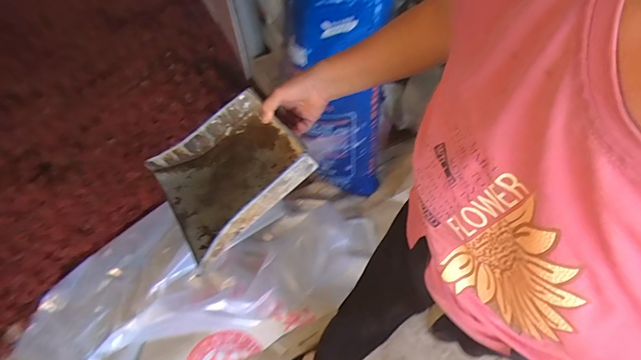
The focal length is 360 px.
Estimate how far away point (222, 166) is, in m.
0.557
